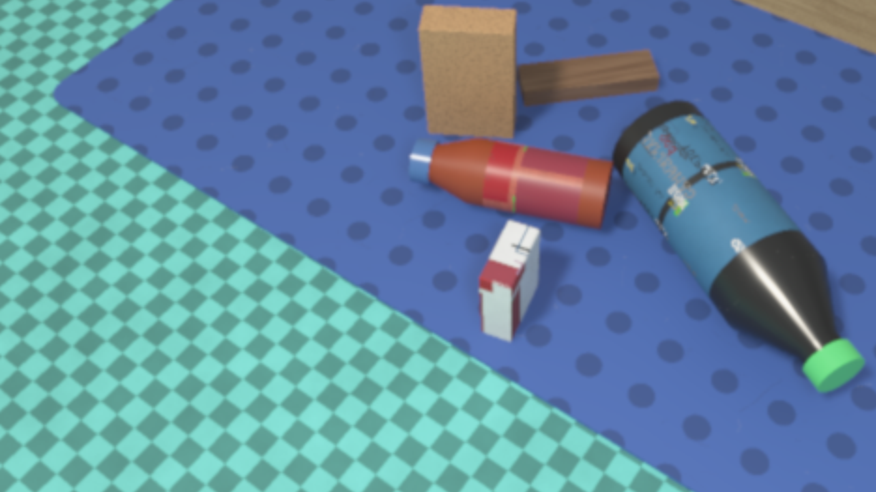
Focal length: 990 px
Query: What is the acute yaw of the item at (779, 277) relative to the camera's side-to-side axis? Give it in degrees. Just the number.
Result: 67
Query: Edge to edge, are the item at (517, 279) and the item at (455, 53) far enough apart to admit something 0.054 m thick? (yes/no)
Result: yes
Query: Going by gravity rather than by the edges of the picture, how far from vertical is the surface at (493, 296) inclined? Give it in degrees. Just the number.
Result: 0
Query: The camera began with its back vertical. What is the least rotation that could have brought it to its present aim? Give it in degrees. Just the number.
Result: 54
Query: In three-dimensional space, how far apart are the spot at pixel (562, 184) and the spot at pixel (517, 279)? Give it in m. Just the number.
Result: 0.087
